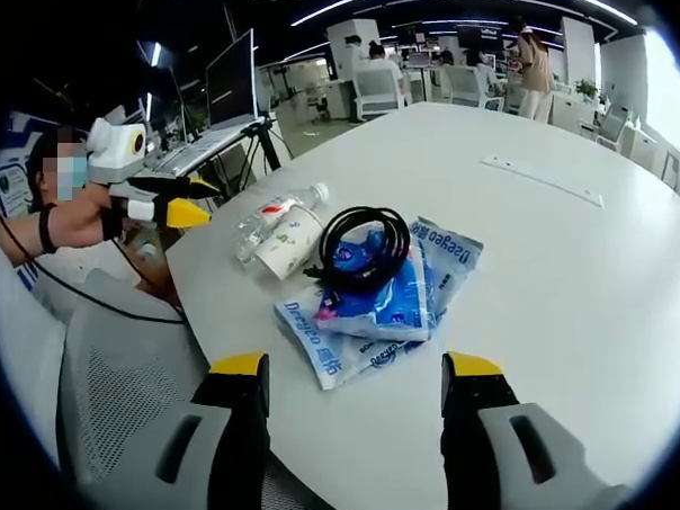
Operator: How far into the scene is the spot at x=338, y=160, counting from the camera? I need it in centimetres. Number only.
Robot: 53.3
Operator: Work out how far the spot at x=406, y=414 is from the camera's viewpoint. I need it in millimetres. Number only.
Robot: 155
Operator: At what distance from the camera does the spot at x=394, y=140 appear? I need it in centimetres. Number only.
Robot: 56.8
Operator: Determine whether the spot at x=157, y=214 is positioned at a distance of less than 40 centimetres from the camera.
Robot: Yes
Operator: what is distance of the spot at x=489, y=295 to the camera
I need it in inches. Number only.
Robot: 8.3
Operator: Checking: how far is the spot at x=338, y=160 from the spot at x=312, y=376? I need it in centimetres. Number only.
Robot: 47.5
